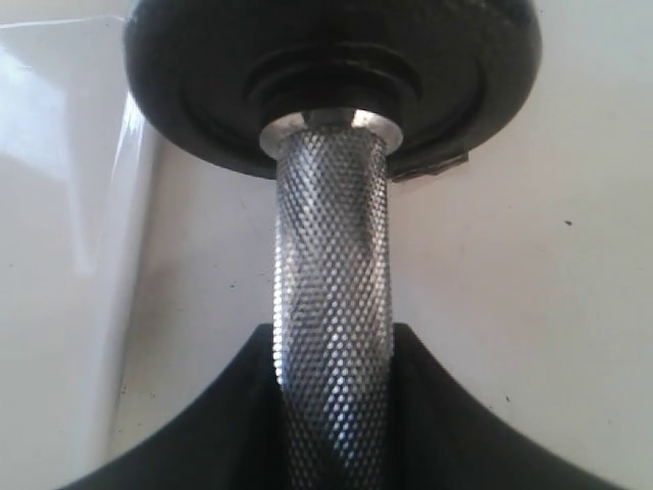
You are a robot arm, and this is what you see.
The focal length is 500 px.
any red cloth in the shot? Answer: No, there's no red cloth in view.
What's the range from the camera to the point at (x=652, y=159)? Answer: Seen from the camera, the point at (x=652, y=159) lies at a depth of 153 mm.
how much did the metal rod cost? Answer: Can't tell from a photo.
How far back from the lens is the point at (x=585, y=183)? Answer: Looking through the camera, the point at (x=585, y=183) is about 155 mm away.
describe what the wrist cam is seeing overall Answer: A shiny metal rod with a textured grip runs up the middle of the view into a rounded black part at the top. Dark gripper fingers show at the bottom, on both sides of the rod. Behind it is a pale surface with a few dark specks, and a clear or whitish panel with a raised edge sits on the left.
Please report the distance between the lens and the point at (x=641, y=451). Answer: The point at (x=641, y=451) lies at roughly 135 mm from the camera.
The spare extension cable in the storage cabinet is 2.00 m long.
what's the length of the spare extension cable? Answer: The spare extension cable is 2.00 m long.
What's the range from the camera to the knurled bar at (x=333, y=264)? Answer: The knurled bar at (x=333, y=264) has a depth from the camera of 91 mm.
